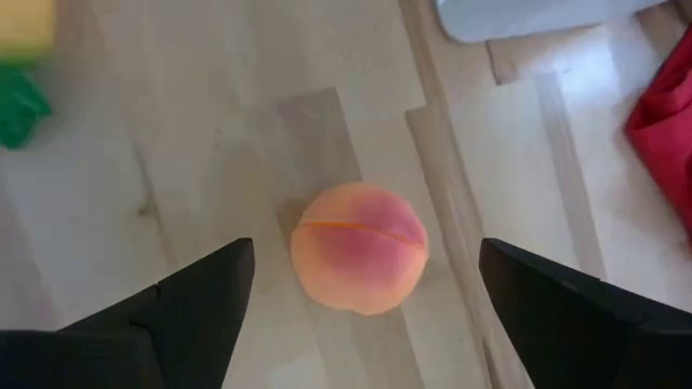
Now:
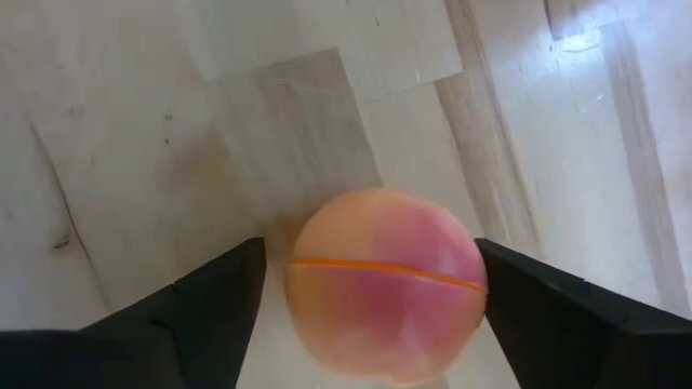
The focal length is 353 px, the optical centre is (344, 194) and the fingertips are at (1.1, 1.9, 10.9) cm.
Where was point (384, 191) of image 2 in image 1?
[363, 184]
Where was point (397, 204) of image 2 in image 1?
[369, 191]
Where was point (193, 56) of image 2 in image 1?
[236, 91]
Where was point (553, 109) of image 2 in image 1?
[496, 135]
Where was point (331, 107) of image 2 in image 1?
[329, 127]
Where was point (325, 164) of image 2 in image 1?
[323, 166]
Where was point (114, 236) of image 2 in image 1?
[177, 208]
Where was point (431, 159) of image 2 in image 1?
[400, 166]
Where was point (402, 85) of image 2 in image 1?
[381, 114]
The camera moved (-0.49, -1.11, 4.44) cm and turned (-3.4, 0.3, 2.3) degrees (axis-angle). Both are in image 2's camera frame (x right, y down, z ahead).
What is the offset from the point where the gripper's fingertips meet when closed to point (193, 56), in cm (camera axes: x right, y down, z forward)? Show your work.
Match in image 1: (236, 91)
Lens distortion: small
Without the rotation = (236, 91) rotated by (3.4, -0.3, -2.3) degrees = (227, 72)
Parallax in x = 227 - 193 = 34 px
Pixels from centre = 227 - 344 = -117 px
Depth = (focal length * move right - pixels from centre * move ahead) / parallax = (353 * (-0.49) - (-117) * 4.44) / 34 = (-172.97 - (-519.48)) / 34 = 346.51 / 34 = 10.2 cm
Right of the camera = (x - centre x) * depth / focal length = (193 - 344) * 10.2 / 353 = -4.4 cm
Down from the camera = (y - centre y) * depth / focal length = (56 - 194) * 10.2 / 353 = -4.0 cm
Offset = (right, down, depth) - fingertips = (-4.4, -4.0, 10.2) - (1.1, 1.9, 10.9) = (-5.5, -5.9, -0.7) cm
Would closing now pinch that exact spot? no
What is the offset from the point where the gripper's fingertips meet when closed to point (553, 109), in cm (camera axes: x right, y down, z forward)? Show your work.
Match in image 1: (496, 135)
Lens distortion: small
Without the rotation = (496, 135) rotated by (3.4, -0.3, -2.3) degrees = (493, 107)
Parallax in x = 493 - 553 = -60 px
Pixels from centre = 493 - 344 = 149 px
Depth = (focal length * move right - pixels from centre * move ahead) / parallax = (353 * (-0.49) - 149 * 4.44) / (-60) = (-172.97 - 661.56) / (-60) = -834.53 / (-60) = 13.9 cm
Right of the camera = (x - centre x) * depth / focal length = (553 - 344) * 13.9 / 353 = 8.2 cm
Down from the camera = (y - centre y) * depth / focal length = (109 - 194) * 13.9 / 353 = -3.3 cm
Offset = (right, down, depth) - fingertips = (8.2, -3.3, 13.9) - (1.1, 1.9, 10.9) = (7.1, -5.2, 3.0) cm
Would closing now pinch that exact spot? no
